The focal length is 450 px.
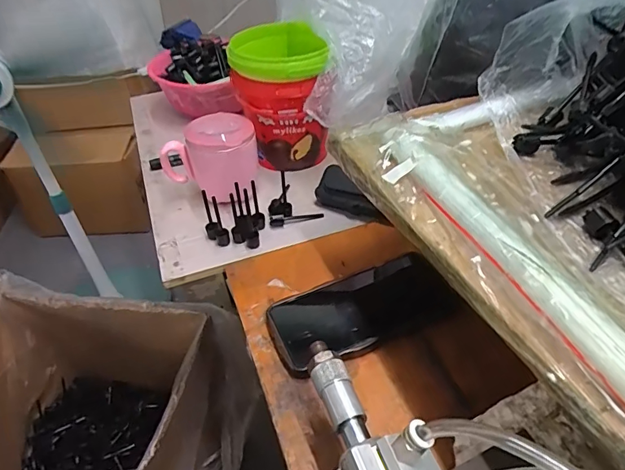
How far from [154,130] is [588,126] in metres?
0.60

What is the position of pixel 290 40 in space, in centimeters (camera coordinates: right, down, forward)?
(-2.8, -25.2, 58.3)

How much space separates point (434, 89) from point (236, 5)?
944 mm

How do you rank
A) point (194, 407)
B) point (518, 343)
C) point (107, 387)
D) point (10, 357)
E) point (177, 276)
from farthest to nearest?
point (107, 387) > point (10, 357) > point (194, 407) > point (177, 276) > point (518, 343)

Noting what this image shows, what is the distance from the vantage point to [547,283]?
229mm

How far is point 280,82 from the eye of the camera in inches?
20.33

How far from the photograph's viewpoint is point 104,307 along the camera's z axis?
79.7cm

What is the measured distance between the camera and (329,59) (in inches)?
19.73

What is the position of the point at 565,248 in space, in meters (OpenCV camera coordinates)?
(0.152, 0.008, 0.269)

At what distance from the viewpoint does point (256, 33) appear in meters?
0.57

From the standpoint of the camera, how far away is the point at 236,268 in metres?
0.47

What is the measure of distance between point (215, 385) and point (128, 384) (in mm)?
370

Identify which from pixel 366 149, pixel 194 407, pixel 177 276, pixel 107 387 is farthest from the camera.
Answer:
pixel 107 387

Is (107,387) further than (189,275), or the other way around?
(107,387)

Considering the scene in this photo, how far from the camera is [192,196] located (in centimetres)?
56.5

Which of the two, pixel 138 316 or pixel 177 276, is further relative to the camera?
pixel 138 316

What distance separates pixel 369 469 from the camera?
0.23 m

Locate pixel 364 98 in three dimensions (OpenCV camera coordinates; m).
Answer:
(0.063, -0.165, 0.545)

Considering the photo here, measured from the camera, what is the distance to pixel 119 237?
1.67 meters

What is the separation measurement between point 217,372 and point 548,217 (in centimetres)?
62.2

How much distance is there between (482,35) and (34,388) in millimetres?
1073

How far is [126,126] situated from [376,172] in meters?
1.42

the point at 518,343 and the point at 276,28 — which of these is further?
the point at 276,28
